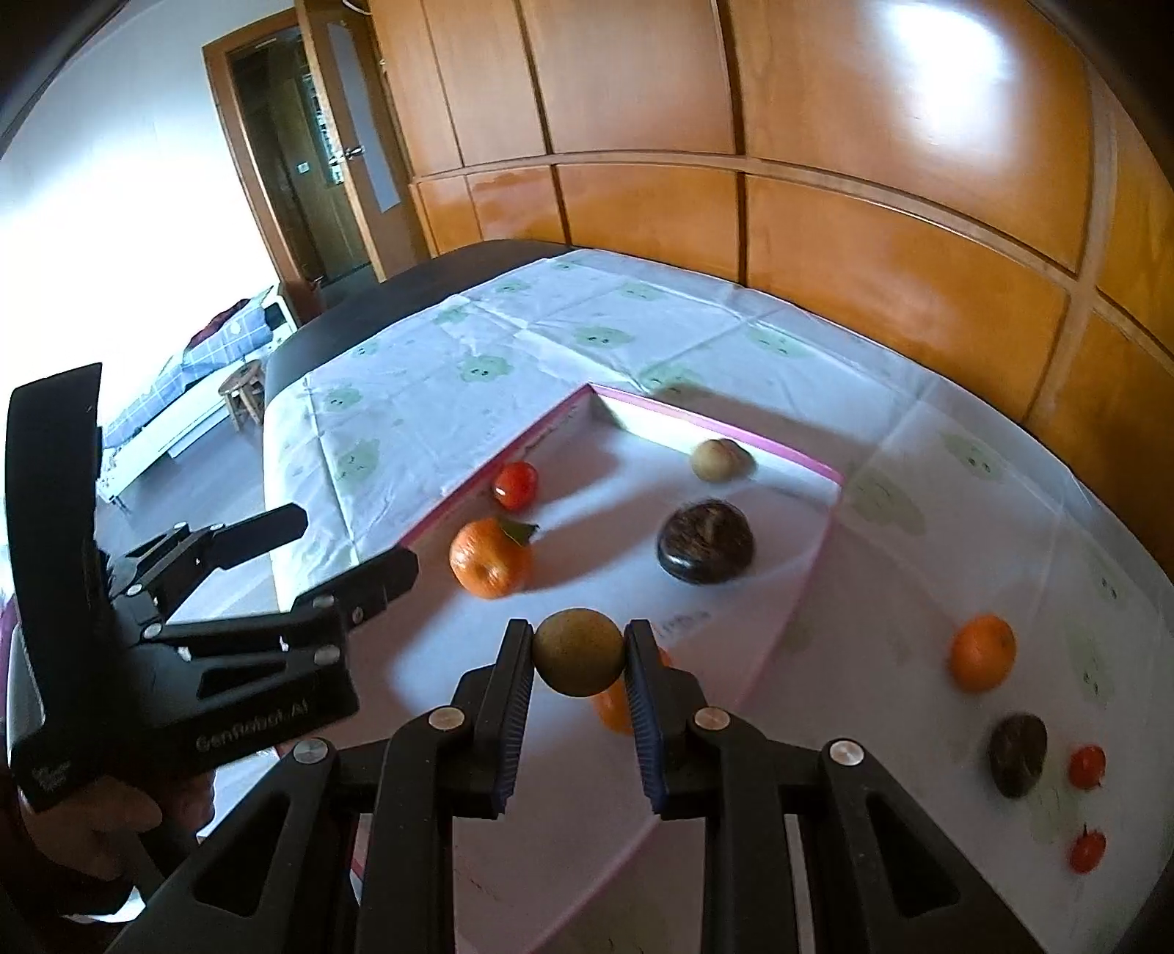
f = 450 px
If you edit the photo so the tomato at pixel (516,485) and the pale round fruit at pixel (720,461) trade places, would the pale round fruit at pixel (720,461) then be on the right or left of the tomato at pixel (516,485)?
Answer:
left
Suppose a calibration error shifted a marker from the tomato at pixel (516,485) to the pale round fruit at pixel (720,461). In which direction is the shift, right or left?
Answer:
right
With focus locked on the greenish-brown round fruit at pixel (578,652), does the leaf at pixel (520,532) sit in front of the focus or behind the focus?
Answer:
behind the focus
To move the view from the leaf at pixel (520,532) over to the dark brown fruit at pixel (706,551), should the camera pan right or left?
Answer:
right
